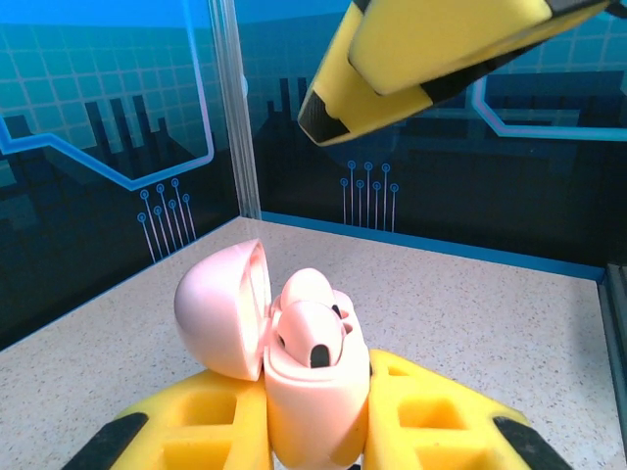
[request] What depth does the camera see the case near <309, 401> at? Tell me briefly.
[reply] Depth: 0.072 m.
[request] I need the actual distance from the point at <385, 191> to the case near <309, 401>, not the on-screen one. Tell me briefly.
[reply] About 0.715 m apart.
[request] Given the point at <618, 273> and the point at <385, 191>, return the one closer to the camera. Answer in a sentence.
[reply] That's the point at <618, 273>.
[request] Between the point at <344, 156> and the point at <106, 95>, what's closest to the camera? Answer in a sentence.
[reply] The point at <106, 95> is closer to the camera.
